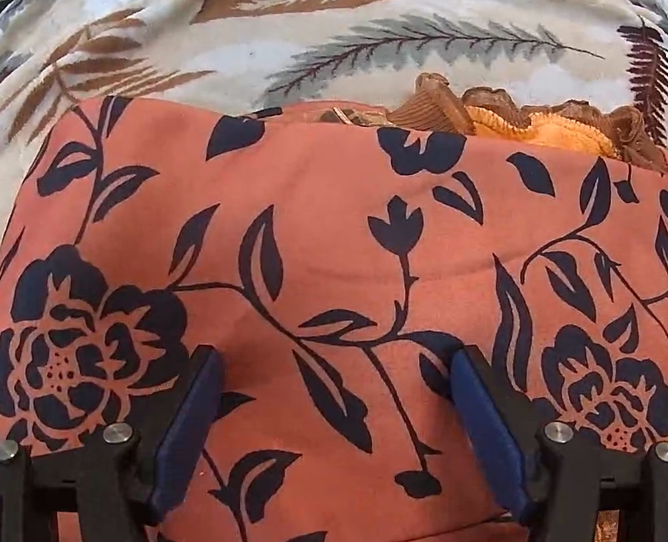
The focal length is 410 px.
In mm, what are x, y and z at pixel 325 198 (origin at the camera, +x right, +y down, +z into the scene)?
(-3, -24, 137)

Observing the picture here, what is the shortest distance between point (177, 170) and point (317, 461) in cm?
10.3

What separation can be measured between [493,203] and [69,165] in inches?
6.13

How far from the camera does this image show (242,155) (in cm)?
13.9

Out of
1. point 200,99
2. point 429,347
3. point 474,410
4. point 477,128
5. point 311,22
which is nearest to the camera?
point 474,410

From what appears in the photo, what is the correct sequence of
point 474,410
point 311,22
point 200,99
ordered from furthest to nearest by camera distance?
point 311,22, point 200,99, point 474,410

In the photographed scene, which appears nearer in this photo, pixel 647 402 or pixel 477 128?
pixel 647 402

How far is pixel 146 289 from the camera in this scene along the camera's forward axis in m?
0.118

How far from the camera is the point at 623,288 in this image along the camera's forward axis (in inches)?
5.13

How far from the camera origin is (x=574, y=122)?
0.175 metres

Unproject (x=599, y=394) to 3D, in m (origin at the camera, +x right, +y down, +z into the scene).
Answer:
(0.093, 0.045, 0.117)

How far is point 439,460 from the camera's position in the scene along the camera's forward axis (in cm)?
10.7

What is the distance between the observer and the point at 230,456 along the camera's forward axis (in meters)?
0.104

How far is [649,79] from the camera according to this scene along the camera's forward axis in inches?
8.82

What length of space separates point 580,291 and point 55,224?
18.7 centimetres

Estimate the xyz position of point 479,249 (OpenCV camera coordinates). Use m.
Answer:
(0.050, -0.007, 0.134)

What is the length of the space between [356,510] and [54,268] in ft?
0.381

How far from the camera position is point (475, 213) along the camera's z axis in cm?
13.7

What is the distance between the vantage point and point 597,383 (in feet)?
0.388

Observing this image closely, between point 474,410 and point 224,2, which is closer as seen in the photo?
point 474,410

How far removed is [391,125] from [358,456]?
0.418 feet

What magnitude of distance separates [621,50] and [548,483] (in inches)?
13.83

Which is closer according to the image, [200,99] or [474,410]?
[474,410]
